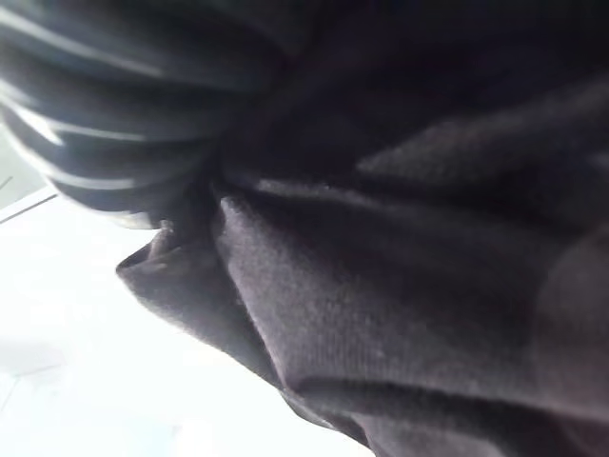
### Give the 3D distance separating pixel [161, 153] and pixel [582, 350]. Roughly is fine. Spell it out.
Thirteen centimetres.

### Measure how far pixel [510, 20] and pixel [315, 370] are from each other. Roughly is fine. Spell it out.
Nine centimetres.

### How far into the scene is pixel [582, 350], counting from the camera? Roughly is fine. Spell it out.
Eight centimetres.

### i need the depth for pixel [389, 405]
Roughly is fine. Spell it out.
Six centimetres.

### How far is pixel [571, 198] away from pixel [389, 405]? Roughly is fine. Spell it out.
Six centimetres.

### Checking: how far is pixel [245, 56] from my camera right now? Roughly is fine. Spell it out.
Six centimetres.

### From the camera, how far is pixel [315, 370]? Roughly is fine. Spell it out.
Seven centimetres.

### Depth of pixel [161, 153] from the viewer? Roughly is fine. Spell it out.
Six centimetres.

